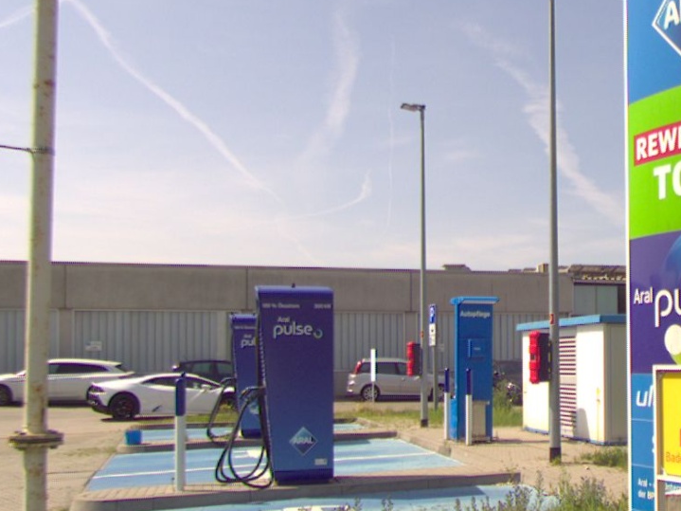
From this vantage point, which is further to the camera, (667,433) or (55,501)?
(55,501)

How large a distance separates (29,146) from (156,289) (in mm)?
31303

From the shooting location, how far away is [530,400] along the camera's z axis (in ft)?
54.5

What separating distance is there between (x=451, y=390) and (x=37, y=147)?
40.4 ft

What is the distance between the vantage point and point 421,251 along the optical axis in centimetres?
1848

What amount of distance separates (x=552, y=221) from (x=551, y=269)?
593mm

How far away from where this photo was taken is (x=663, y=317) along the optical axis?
5722 mm

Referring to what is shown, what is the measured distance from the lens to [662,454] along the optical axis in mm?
4155

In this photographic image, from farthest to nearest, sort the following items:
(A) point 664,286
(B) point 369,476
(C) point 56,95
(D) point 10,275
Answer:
(D) point 10,275 > (B) point 369,476 > (A) point 664,286 > (C) point 56,95

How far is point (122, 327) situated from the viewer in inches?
1358

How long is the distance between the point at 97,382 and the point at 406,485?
55.6 feet

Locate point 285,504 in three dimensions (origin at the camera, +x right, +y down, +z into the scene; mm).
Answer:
(-556, 2536, 10022)

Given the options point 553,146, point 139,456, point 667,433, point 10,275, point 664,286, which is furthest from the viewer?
point 10,275

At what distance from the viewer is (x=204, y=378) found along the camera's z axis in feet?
84.3

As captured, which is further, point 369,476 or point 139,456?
point 139,456

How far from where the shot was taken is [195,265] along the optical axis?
3479 cm

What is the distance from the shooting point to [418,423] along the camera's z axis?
19129 mm

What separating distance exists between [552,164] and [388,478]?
4293mm

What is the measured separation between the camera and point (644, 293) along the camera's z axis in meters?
5.91

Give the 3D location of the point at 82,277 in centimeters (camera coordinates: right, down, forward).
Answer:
(-858, 81, 3437)

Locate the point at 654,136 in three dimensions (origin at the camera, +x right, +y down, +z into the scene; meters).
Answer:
(2.02, -0.75, 5.91)

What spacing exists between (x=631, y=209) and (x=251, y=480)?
261 inches
